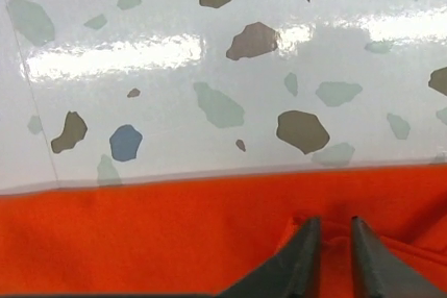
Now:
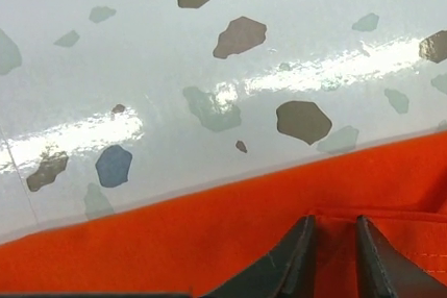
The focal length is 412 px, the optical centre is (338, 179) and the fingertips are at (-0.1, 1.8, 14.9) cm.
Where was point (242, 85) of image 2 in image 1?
[249, 88]
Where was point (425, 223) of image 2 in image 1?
[396, 251]
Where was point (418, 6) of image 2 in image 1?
[437, 35]
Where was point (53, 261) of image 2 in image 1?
[65, 218]
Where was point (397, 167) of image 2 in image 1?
[387, 190]
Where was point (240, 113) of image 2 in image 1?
[243, 113]
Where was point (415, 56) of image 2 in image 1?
[424, 85]
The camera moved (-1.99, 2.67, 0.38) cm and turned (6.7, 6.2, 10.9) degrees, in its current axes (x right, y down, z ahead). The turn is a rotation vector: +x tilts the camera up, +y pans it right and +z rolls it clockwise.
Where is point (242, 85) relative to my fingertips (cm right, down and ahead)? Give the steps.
Same point in image 1: (249, 88)
Lens distortion: small
Without the rotation = (249, 88) rotated by (-6.7, -6.2, -10.9) degrees = (192, 158)
Shift in y = 158 - 85 = 73 px
Pixels from centre = 158 - 179 = -21 px
Depth = (focal length * move down - pixels from centre * move ahead) / shift = (412 * 2.67 - (-21) * 0.38) / 73 = (1100.04 - (-7.98)) / 73 = 1108.02 / 73 = 15.2 cm
Right of the camera = (x - centre x) * depth / focal length = (242 - 338) * 15.2 / 412 = -3.5 cm
Down from the camera = (y - centre y) * depth / focal length = (85 - 179) * 15.2 / 412 = -3.5 cm
Offset = (right, down, depth) - fingertips = (-3.5, -3.5, 15.2) - (-0.1, 1.8, 14.9) = (-3.4, -5.3, 0.3) cm
Between the fingers? no
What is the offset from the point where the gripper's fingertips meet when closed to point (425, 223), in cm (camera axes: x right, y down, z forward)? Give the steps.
Same point in image 1: (396, 251)
Lens distortion: small
Without the rotation = (396, 251) rotated by (-6.7, -6.2, -10.9) degrees = (370, 292)
Shift in y = 292 - 223 = 69 px
Pixels from centre = 292 - 179 = 113 px
Depth = (focal length * move down - pixels from centre * move ahead) / shift = (412 * 2.67 - 113 * 0.38) / 69 = (1100.04 - 42.94) / 69 = 1057.1 / 69 = 15.3 cm
Right of the camera = (x - centre x) * depth / focal length = (425 - 338) * 15.3 / 412 = 3.2 cm
Down from the camera = (y - centre y) * depth / focal length = (223 - 179) * 15.3 / 412 = 1.6 cm
Offset = (right, down, depth) - fingertips = (3.2, 1.6, 15.3) - (-0.1, 1.8, 14.9) = (3.3, -0.2, 0.4) cm
Between the fingers? maybe
